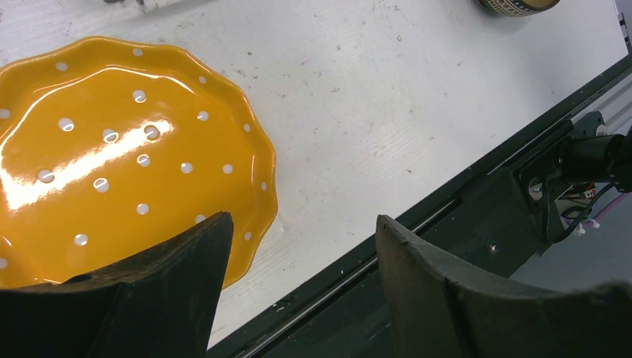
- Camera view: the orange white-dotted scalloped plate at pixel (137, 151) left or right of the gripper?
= left
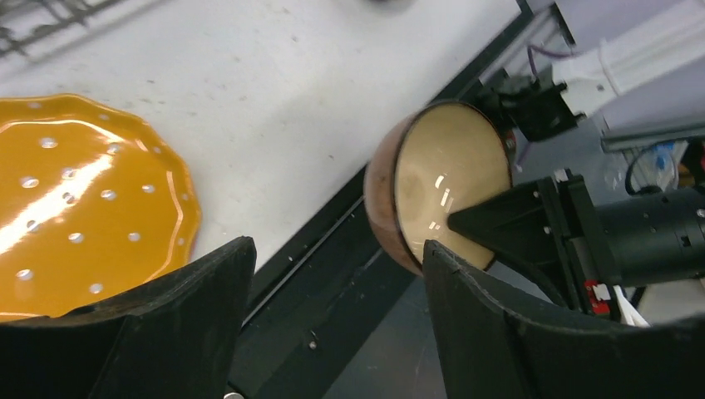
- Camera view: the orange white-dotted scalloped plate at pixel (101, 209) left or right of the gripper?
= left
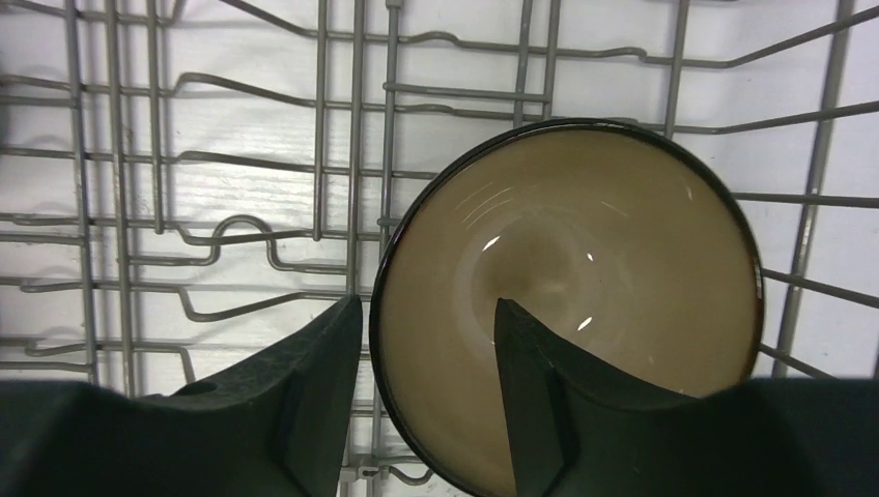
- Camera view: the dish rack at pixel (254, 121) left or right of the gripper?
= left
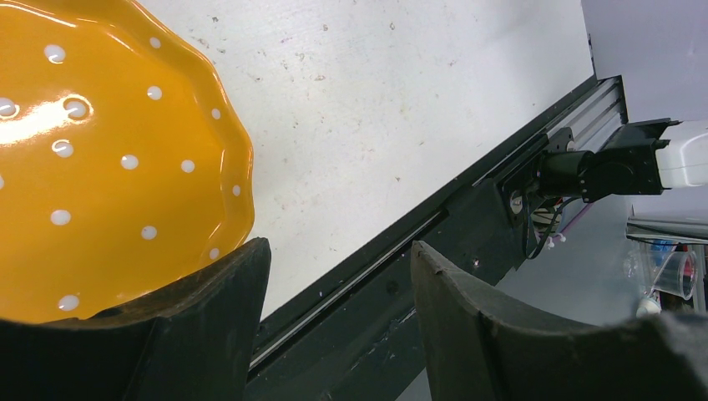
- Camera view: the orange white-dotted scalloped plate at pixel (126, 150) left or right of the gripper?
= left
